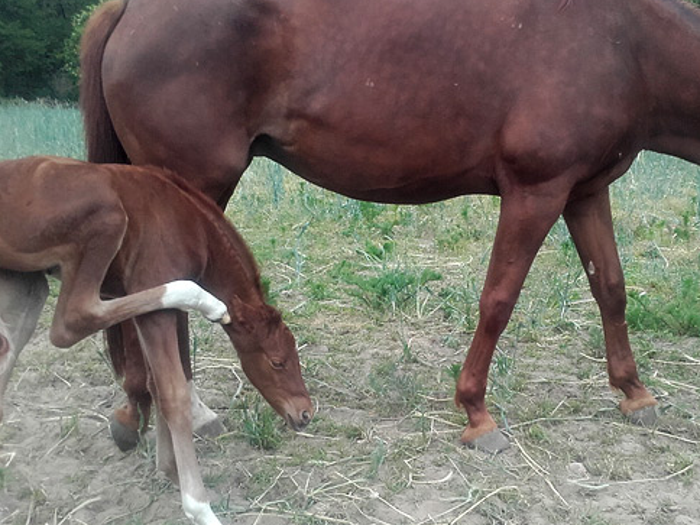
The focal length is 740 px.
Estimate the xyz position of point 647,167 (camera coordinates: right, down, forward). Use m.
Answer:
(3.78, -1.22, 9.12)

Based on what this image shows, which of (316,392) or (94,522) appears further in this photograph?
(316,392)

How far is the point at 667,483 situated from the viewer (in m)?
2.99

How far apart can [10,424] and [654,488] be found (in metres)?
2.87

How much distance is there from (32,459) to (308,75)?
2.02m

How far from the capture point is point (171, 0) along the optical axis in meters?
3.24

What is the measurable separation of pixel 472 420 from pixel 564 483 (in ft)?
1.78

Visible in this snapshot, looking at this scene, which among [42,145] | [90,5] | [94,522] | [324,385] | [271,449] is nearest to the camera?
[94,522]

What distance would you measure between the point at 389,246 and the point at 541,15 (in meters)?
2.36

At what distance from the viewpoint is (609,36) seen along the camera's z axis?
10.4 ft

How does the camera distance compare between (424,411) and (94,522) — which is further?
(424,411)

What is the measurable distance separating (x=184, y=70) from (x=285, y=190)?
5.10 meters

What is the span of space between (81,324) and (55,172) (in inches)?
20.8

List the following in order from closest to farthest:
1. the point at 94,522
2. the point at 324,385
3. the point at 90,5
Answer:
the point at 94,522, the point at 324,385, the point at 90,5

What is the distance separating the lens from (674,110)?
3313 millimetres

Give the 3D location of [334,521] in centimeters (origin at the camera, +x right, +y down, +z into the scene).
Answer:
(-5, 96, 278)

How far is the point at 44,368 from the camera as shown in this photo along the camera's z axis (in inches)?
164

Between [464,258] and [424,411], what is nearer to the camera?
[424,411]

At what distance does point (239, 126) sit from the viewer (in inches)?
128

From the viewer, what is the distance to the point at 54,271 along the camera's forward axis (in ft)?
8.94

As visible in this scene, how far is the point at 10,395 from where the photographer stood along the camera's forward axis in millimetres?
3885

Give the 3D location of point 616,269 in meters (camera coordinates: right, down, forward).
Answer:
(1.35, 0.04, 3.65)

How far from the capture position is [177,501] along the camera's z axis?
9.88 feet
